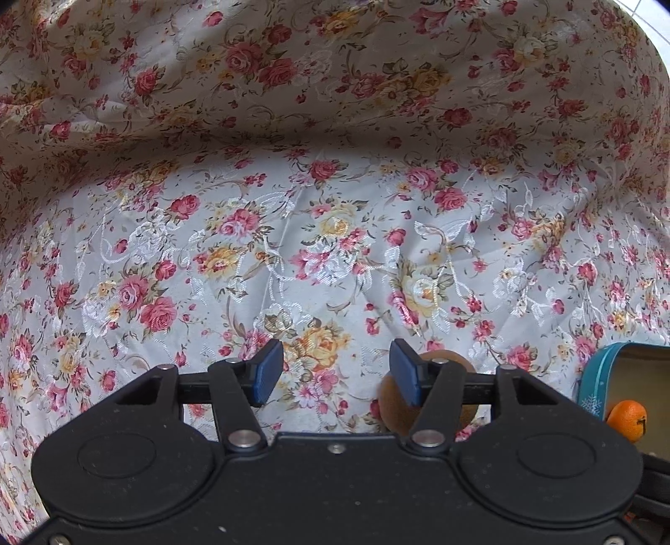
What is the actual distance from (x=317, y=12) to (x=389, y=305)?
0.211m

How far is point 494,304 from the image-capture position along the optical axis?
207 millimetres

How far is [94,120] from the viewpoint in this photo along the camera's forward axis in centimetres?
18.3

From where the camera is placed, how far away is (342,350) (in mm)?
191

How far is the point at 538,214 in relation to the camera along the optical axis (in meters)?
0.238

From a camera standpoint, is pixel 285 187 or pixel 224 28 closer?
pixel 224 28

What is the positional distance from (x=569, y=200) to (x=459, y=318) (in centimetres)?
17.8

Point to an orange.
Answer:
(628, 419)

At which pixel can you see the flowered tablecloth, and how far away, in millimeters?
[335, 252], 217 millimeters

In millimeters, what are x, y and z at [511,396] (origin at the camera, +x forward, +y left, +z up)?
(72, -48, -34)

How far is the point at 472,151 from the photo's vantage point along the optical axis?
0.250 metres

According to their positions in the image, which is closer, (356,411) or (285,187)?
(356,411)

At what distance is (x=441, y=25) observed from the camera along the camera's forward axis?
0.162 metres

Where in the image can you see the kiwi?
(394, 417)

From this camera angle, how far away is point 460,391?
0.264 feet

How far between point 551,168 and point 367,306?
23.3 cm

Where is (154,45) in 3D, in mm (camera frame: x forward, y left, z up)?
(161, 142, 176)

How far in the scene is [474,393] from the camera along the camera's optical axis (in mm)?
93

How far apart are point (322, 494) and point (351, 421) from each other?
14.0 centimetres

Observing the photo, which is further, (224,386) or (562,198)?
(562,198)
